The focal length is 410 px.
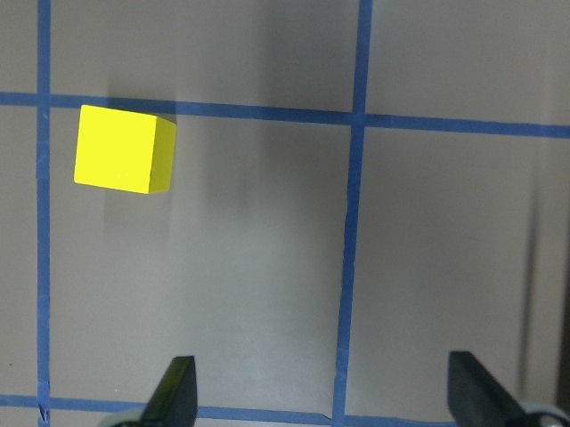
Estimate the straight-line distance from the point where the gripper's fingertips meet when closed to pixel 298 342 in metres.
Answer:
0.177

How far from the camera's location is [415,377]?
33.4cm

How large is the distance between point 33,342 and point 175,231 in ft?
0.479

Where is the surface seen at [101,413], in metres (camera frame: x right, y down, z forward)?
(-0.152, 0.162, 0.336)

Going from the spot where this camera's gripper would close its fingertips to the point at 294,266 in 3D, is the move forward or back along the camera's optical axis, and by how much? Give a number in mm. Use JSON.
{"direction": "forward", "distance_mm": 165}

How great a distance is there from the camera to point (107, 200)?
12.58 inches

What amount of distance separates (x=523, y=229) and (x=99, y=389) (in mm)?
362

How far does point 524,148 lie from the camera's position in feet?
1.042

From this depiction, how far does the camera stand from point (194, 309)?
32.8 centimetres

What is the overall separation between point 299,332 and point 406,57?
0.228 meters

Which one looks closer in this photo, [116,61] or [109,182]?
[109,182]

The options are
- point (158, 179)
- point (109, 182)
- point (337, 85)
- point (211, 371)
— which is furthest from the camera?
point (211, 371)

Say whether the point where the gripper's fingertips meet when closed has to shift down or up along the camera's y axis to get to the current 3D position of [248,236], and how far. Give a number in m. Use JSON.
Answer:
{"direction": "up", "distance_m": 0.041}

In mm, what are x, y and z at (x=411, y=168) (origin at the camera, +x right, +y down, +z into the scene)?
(95, -36, 319)

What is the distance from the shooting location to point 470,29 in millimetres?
309

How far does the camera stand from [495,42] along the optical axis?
0.310 meters

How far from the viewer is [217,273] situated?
1.068ft

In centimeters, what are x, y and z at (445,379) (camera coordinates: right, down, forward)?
(12.8, 13.3, 33.4)

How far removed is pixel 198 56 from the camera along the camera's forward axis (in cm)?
31.0

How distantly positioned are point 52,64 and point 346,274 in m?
0.276

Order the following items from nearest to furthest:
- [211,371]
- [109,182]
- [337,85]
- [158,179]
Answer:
[109,182]
[158,179]
[337,85]
[211,371]

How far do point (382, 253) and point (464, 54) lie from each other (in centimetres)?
16.3

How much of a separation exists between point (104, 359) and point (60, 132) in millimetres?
183

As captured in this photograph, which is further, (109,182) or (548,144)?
(548,144)

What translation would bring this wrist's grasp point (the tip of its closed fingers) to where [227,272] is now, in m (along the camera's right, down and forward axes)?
(-0.060, -0.012, 0.165)

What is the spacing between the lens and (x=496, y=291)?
12.91 inches

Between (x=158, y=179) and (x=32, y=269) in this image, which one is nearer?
(x=158, y=179)
